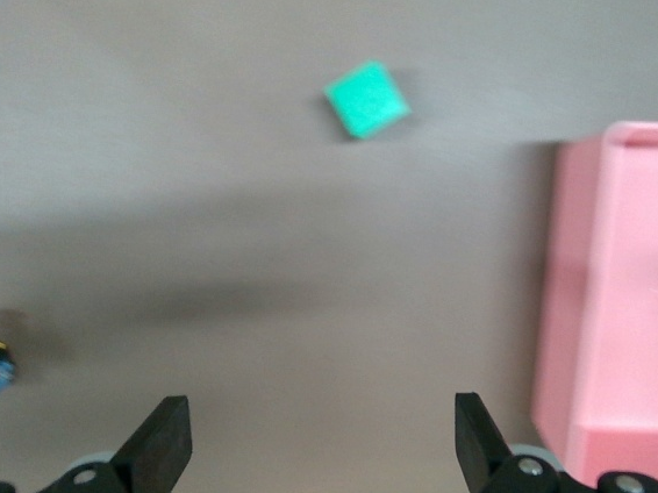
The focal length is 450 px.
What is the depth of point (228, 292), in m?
0.462
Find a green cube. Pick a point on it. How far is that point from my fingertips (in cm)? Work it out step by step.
Where the fingertips would meet: at (323, 400), depth ≈ 16.4 cm
Green cube: at (366, 100), depth ≈ 38.2 cm
Forward = object depth - fingertip depth = 38.2 - 16.4 = 21.8 cm
Right of the fingertips ≈ 2.3 cm
Down from the fingertips ≈ -17.5 cm
Straight-line distance = √(forward² + right² + down²) = √(21.8² + 2.3² + (-17.5)²) = 28.0 cm
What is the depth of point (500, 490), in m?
0.096
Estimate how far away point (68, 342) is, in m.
0.473
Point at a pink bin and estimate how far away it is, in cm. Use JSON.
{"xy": [627, 392], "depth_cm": 47.7}
